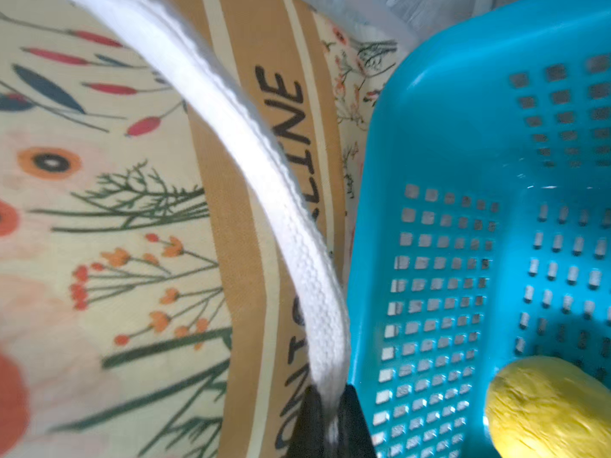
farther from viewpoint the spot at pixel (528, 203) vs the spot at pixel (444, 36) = the spot at pixel (528, 203)
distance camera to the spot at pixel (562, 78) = 9.1 cm
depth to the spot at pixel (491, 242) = 16.3 cm
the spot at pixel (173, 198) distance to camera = 10.3 cm
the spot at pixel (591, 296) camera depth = 13.7 cm
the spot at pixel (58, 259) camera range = 8.4 cm
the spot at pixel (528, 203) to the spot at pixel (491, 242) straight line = 2.9 cm
